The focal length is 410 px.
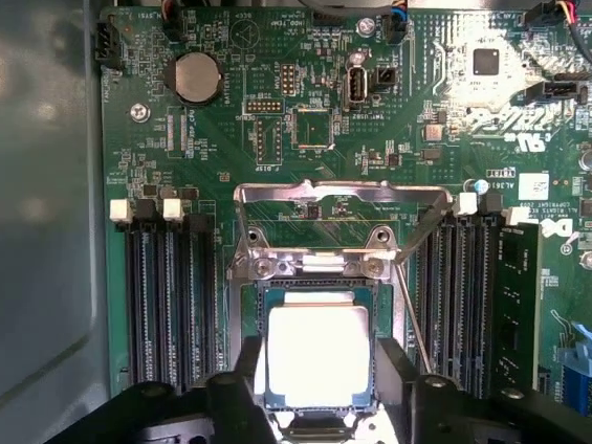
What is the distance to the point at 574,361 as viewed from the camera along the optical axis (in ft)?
0.588

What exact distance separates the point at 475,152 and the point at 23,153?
0.171m

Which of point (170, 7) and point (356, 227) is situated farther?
point (356, 227)

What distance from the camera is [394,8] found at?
15.0cm

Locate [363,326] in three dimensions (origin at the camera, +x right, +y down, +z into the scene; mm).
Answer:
(28, 44, 176)

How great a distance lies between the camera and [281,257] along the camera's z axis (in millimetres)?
174

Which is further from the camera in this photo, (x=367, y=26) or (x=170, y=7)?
(x=367, y=26)

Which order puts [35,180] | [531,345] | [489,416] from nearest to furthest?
[489,416]
[35,180]
[531,345]

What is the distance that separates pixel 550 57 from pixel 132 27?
179mm

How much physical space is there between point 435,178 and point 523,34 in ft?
0.237

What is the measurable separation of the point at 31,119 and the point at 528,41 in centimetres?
19.6

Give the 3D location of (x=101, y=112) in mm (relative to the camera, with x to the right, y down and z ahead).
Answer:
(-83, -47, 172)

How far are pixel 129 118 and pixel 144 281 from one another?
6.9cm

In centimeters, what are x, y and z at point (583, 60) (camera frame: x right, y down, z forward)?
(12.4, -7.0, 17.8)

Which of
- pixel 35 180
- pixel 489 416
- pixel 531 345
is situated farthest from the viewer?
pixel 531 345

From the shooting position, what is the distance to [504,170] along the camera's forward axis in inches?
7.09

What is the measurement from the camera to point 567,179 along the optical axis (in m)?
0.181

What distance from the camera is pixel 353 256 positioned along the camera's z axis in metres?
0.175

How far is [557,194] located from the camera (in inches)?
7.16

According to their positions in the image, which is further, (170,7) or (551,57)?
(551,57)

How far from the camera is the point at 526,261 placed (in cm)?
15.6

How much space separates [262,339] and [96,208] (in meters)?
0.090

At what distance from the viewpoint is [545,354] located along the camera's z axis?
0.187 metres
